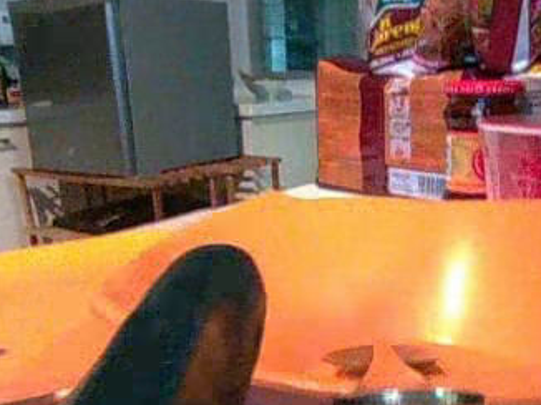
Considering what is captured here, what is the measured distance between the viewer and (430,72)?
0.573 metres

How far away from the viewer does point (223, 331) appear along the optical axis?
8.8 cm

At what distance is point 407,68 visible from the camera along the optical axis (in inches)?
22.98

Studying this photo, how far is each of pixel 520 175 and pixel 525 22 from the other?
19.0 centimetres

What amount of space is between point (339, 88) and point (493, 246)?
382 millimetres

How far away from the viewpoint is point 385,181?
0.614m

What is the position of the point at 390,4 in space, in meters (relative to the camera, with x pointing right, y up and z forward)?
(0.106, 0.173, 0.581)

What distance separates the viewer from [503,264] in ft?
0.869

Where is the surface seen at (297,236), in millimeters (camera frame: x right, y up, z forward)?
(12, -15, 289)

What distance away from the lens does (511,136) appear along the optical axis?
1.233 ft

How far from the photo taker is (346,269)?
0.284m

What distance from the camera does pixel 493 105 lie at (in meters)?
0.485

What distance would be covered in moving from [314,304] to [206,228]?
5.3 centimetres

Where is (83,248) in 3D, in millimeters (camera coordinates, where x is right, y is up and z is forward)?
(-111, -28, 426)

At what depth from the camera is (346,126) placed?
63.4 centimetres
